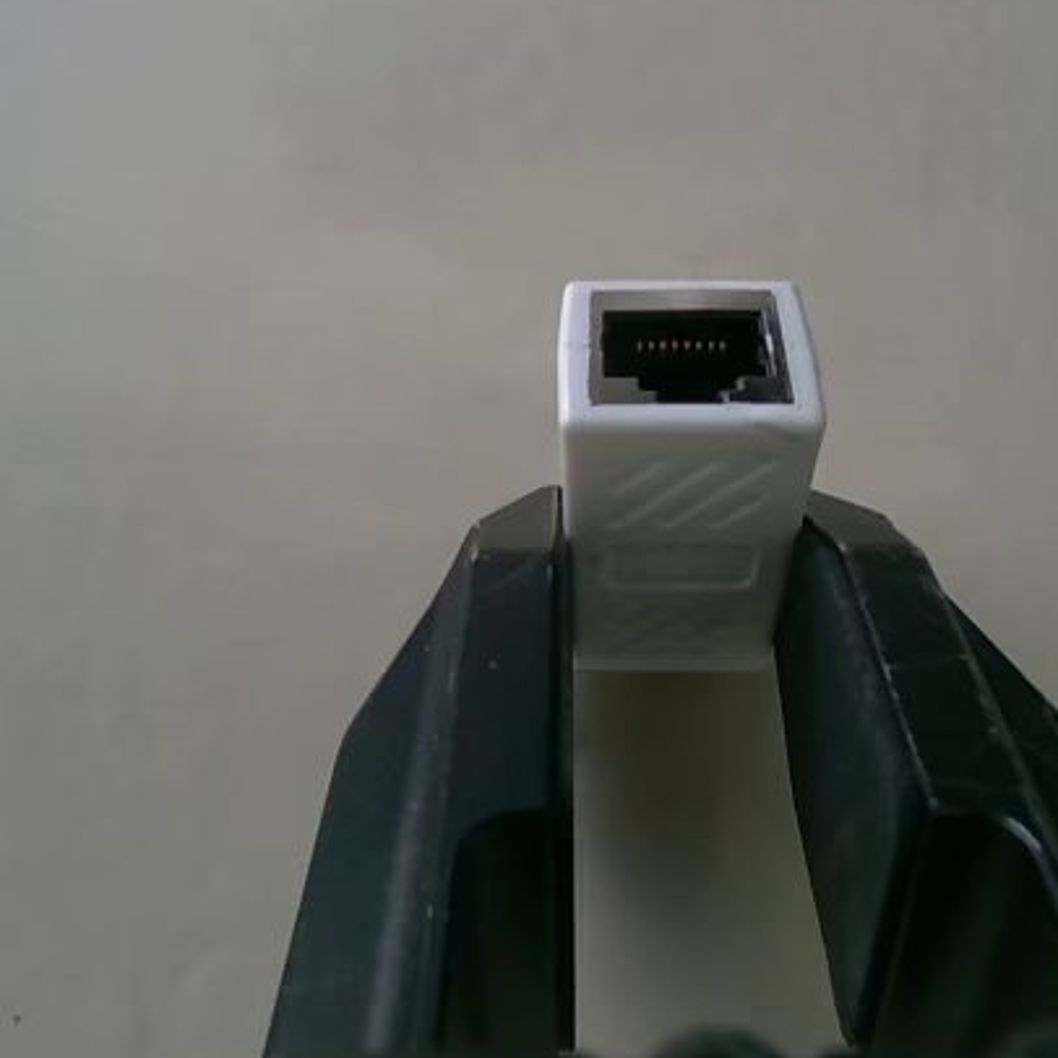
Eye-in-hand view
the coupler located at (684, 426) depth	7.9 cm
the coupler located at (684, 426) longest dimension	3.6 cm
width across the coupler located at (684, 426)	2.0 cm
